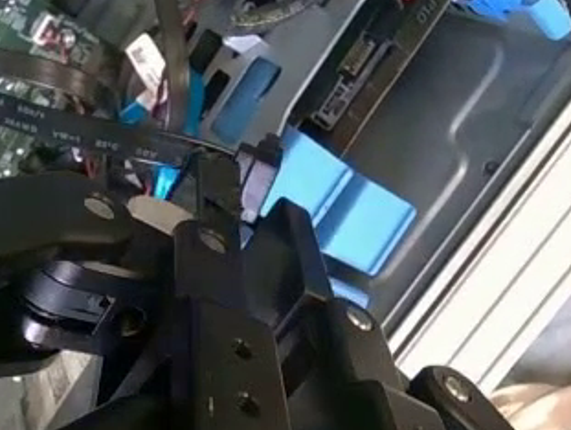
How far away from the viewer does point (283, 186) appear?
0.686 feet

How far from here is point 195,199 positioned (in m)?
0.138

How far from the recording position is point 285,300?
0.425 ft

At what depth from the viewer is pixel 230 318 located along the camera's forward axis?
0.096 m

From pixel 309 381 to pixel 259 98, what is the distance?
13.4 cm

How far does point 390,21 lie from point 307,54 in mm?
27

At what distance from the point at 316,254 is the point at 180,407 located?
0.063m

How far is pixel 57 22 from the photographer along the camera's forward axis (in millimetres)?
293

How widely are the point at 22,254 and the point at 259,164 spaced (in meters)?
0.080

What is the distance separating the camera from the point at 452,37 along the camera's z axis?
285 mm

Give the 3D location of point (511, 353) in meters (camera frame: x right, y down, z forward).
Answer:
(0.162, 0.101, 0.537)

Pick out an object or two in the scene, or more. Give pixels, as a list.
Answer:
- thin blue wire (164, 177)

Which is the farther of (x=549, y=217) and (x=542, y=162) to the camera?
(x=549, y=217)

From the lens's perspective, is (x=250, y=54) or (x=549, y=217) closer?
(x=250, y=54)

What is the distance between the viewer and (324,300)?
125 mm

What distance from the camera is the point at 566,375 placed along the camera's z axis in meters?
0.830

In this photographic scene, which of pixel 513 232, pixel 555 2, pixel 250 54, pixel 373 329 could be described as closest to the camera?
pixel 373 329

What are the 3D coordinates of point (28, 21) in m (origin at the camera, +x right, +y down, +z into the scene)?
(-0.104, -0.078, 0.287)
